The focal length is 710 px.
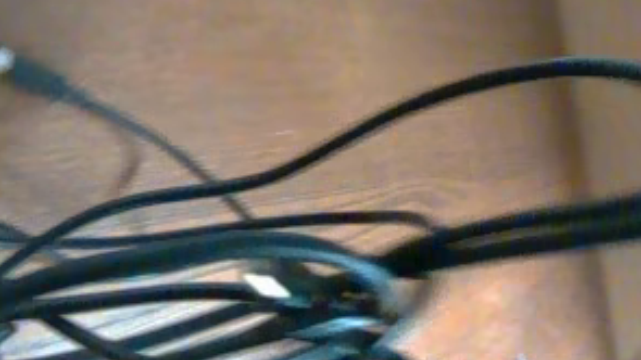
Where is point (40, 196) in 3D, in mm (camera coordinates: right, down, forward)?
(-107, 6, 257)

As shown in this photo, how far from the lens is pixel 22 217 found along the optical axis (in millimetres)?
250

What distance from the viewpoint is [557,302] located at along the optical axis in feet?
2.462

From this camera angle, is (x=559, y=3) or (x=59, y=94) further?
(x=559, y=3)

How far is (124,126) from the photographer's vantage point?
0.972 feet

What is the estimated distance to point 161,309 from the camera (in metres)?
0.302

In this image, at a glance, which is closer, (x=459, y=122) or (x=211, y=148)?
(x=211, y=148)

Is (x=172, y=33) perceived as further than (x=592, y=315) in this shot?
No

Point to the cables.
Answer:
(146,285)

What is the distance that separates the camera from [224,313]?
1.074 ft

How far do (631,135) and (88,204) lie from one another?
76.1cm

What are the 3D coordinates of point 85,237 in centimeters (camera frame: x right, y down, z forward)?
(-9.4, 2.3, 27.3)

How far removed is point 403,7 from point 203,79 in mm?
240

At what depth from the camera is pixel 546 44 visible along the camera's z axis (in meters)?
0.820

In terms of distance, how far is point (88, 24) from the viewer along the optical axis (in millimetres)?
285

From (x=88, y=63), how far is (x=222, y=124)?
8.6cm

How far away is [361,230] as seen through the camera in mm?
450
